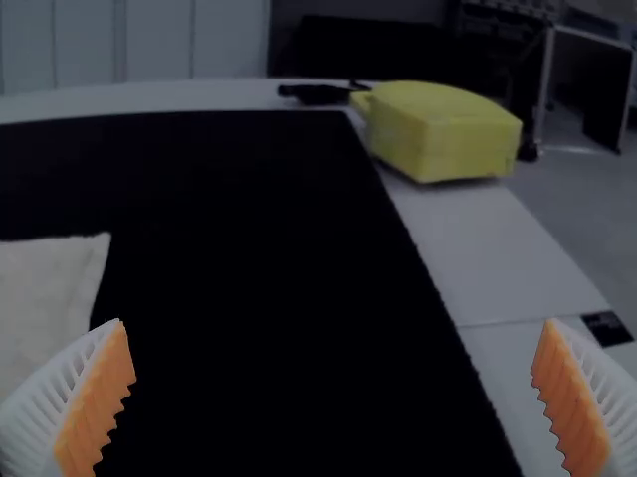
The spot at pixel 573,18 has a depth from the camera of 3.74 m.
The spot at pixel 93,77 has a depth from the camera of 3.32 m.
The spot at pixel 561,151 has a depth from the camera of 3.15 m.
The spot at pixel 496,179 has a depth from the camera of 0.73 m.
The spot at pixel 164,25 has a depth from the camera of 3.22 m.
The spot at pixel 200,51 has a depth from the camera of 3.37 m.
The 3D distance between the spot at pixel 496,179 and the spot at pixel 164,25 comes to 3.13 m.
